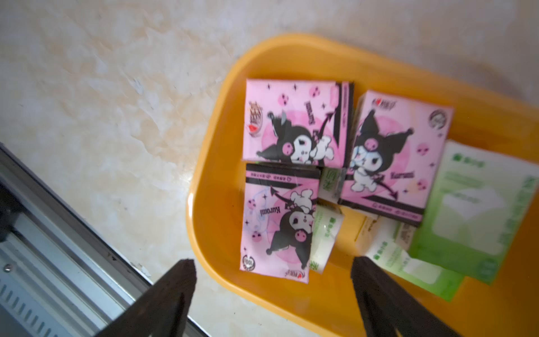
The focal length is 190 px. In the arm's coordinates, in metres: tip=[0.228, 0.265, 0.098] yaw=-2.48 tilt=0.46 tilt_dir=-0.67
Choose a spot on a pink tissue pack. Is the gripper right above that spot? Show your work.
Pink tissue pack: pixel (403, 127)
Going straight down, the gripper lands at: (277, 244)
Offset right in the image ~ 0.079 m
Offset up in the image ~ 0.073 m
Image right, in the arm's axes = (cos(yaw), sin(yaw)) = (cos(-2.48), sin(-2.48)) = (-0.789, -0.614)
Image up, in the arm's axes = (-sin(yaw), cos(yaw)) = (0.614, -0.789)
Move = offset right * image right + offset up * image up = 0.079 * (-0.789, -0.614) + 0.073 * (0.614, -0.789) = (-0.018, -0.106) m
Target = tip + move = (0.228, 0.265) + (-0.018, -0.106) = (0.210, 0.159) m
Length of the move = sqrt((-0.018)**2 + (-0.106)**2) = 0.108 m
Lined up (within 0.02 m)? 0.108 >= 0.02, so no
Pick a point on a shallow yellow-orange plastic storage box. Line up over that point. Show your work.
Shallow yellow-orange plastic storage box: pixel (483, 110)
Going straight down, the gripper lands at: (277, 244)
Offset right in the image ~ 0.125 m
Offset up in the image ~ 0.083 m
Image right, in the arm's axes = (cos(yaw), sin(yaw)) = (cos(-2.48), sin(-2.48)) = (-0.789, -0.614)
Image up, in the arm's axes = (-sin(yaw), cos(yaw)) = (0.614, -0.789)
Move = offset right * image right + offset up * image up = 0.125 * (-0.789, -0.614) + 0.083 * (0.614, -0.789) = (-0.048, -0.142) m
Target = tip + move = (0.228, 0.265) + (-0.048, -0.142) = (0.180, 0.123) m
Length of the move = sqrt((-0.048)**2 + (-0.142)**2) = 0.150 m
Lined up before the move (within 0.02 m)? 0.150 >= 0.02, so no
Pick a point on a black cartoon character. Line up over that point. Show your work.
Black cartoon character: pixel (375, 148)
Going straight down, the gripper lands at: (277, 244)
Offset right in the image ~ 0.063 m
Offset up in the image ~ 0.061 m
Image right, in the arm's axes = (cos(yaw), sin(yaw)) = (cos(-2.48), sin(-2.48)) = (-0.789, -0.614)
Image up, in the arm's axes = (-sin(yaw), cos(yaw)) = (0.614, -0.789)
Move = offset right * image right + offset up * image up = 0.063 * (-0.789, -0.614) + 0.061 * (0.614, -0.789) = (-0.012, -0.087) m
Target = tip + move = (0.228, 0.265) + (-0.012, -0.087) = (0.216, 0.178) m
Length of the move = sqrt((-0.012)**2 + (-0.087)**2) = 0.088 m
Lined up before the move (within 0.02 m)? 0.088 >= 0.02, so no
